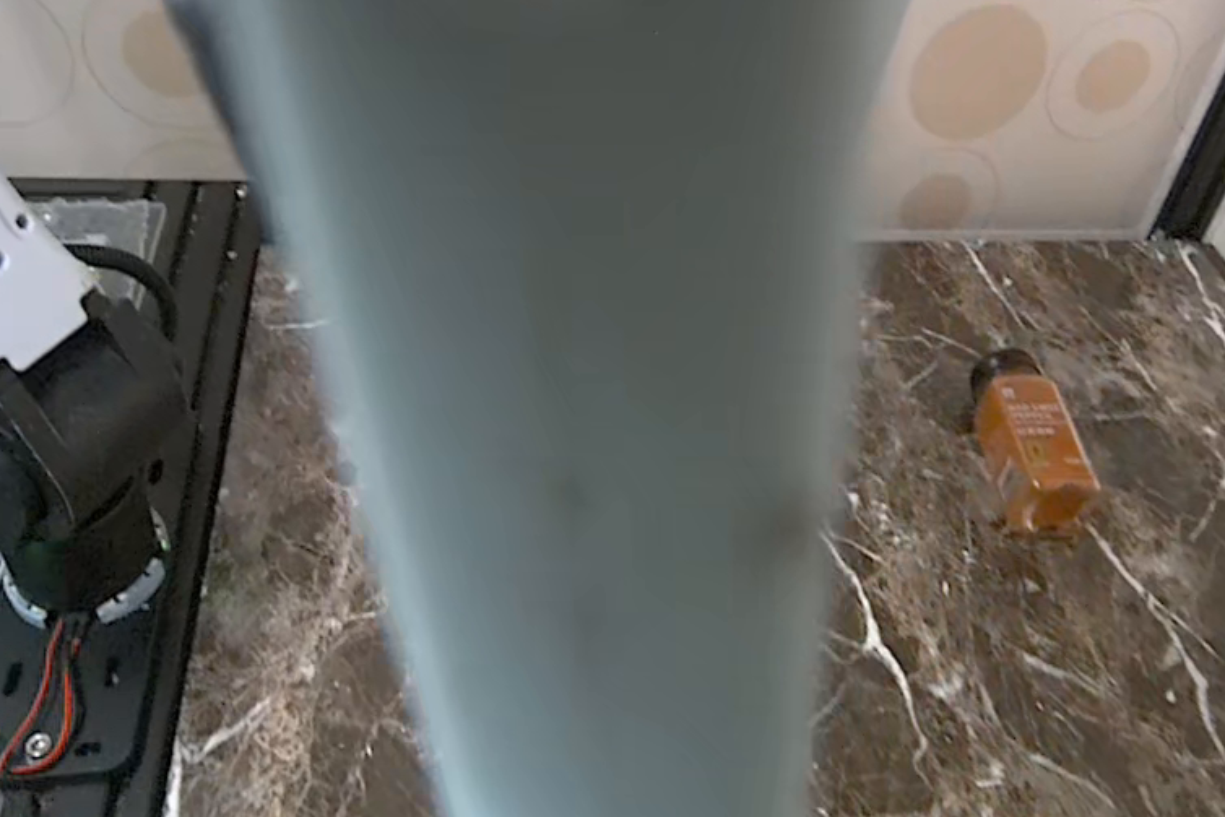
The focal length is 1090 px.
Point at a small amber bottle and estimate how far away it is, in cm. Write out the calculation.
Pixel: (1027, 431)
Edge pixels: (999, 349), (1060, 531)
Size in the image = √((1060 - 999)² + (531 - 349)²) = 192 px
True size ≈ 11.1 cm
Distance from the camera = focal length × true size / size in the image = 1090 × 11.1 / 192 = 63.0 cm
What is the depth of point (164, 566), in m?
0.524
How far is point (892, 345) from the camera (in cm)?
72.9
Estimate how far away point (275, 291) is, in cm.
69.0
